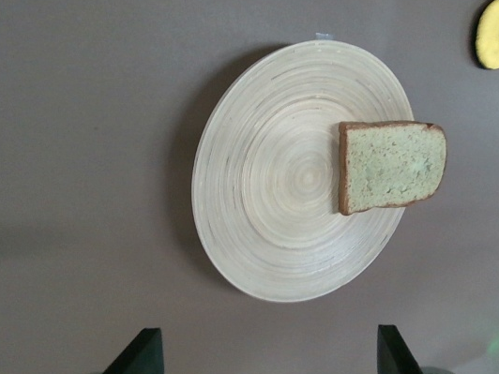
the bread located at x=392, y=161 depth from viewpoint - 452 mm
fingers to the round light-wood plate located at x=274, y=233 forward along the gripper's pointing direction - 265 mm
left-right and up-down from the gripper axis to the bread located at x=392, y=161 - right by 131 mm and up by 80 mm
